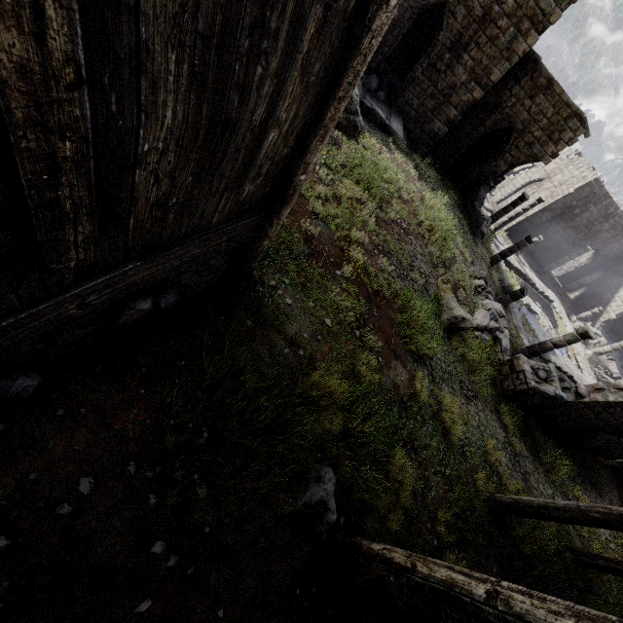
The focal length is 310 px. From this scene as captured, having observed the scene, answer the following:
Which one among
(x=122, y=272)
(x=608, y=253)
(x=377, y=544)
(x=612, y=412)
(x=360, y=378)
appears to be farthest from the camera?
(x=608, y=253)

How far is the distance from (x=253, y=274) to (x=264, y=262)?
38cm

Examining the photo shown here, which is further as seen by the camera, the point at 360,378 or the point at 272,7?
the point at 360,378

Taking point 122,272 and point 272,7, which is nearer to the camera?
point 272,7

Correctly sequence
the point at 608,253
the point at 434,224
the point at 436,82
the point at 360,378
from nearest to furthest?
the point at 360,378 < the point at 434,224 < the point at 436,82 < the point at 608,253

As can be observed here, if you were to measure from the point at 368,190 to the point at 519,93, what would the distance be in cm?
1254

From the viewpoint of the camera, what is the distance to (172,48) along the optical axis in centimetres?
120

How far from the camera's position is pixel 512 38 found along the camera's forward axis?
13312mm

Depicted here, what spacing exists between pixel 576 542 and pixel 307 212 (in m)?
14.0

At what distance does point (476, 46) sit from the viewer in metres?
13.7

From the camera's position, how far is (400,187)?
39.6ft

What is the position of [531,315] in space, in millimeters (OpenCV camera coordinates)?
(15426, 308, 21891)

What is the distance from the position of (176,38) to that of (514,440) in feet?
43.6

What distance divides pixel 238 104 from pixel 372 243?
21.2 ft

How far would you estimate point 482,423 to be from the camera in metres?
9.53

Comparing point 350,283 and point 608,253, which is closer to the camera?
point 350,283

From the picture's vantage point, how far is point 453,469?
7277 mm

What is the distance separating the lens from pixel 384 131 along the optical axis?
1491cm

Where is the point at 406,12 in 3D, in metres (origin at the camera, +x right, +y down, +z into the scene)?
(4.07, -12.84, 13.36)

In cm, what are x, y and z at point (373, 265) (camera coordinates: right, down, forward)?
(144, -108, 727)

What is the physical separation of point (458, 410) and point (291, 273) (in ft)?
19.7

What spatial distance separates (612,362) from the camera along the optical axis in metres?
26.0

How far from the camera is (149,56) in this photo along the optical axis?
1.16 metres
